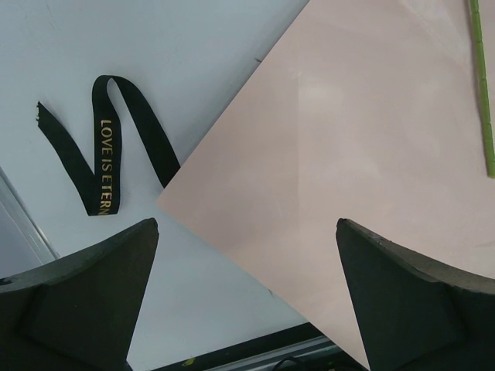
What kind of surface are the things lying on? a plain, pale flat surface
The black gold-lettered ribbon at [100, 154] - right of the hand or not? No.
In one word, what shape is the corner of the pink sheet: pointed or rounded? pointed
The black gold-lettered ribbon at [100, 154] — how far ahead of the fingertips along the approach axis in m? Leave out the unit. 0.129
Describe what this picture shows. Two dark gripper fingers reach over a pale surface holding a folded black ribbon with gold lettering, a large light pink sheet and a thin green strip.
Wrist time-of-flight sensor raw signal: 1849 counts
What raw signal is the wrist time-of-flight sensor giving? 1849 counts
